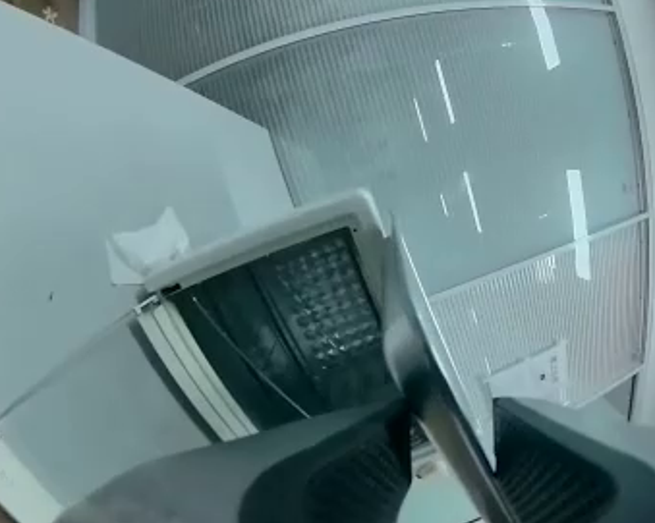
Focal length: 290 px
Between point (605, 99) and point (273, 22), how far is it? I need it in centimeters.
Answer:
143.3
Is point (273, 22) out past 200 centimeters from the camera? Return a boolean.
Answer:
false
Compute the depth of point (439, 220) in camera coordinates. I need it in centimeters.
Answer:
102.4
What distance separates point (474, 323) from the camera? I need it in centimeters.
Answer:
110.7
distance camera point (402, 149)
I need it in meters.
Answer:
0.982
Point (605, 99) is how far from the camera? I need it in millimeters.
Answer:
773
